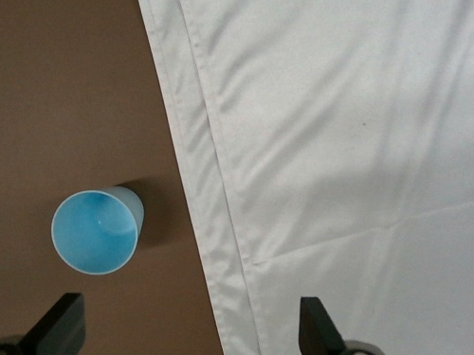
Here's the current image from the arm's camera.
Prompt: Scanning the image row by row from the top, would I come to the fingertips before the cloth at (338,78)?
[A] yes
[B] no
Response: [B] no

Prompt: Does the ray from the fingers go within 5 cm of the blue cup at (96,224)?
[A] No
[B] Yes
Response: [A] No

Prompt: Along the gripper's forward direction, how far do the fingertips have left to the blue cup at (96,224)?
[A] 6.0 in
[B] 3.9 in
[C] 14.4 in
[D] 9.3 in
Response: [D] 9.3 in

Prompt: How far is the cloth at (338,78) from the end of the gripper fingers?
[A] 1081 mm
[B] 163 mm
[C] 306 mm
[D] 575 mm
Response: [C] 306 mm

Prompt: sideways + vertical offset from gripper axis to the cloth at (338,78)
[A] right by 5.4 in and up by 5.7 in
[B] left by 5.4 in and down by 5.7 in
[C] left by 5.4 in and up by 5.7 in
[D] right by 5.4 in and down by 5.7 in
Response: [A] right by 5.4 in and up by 5.7 in

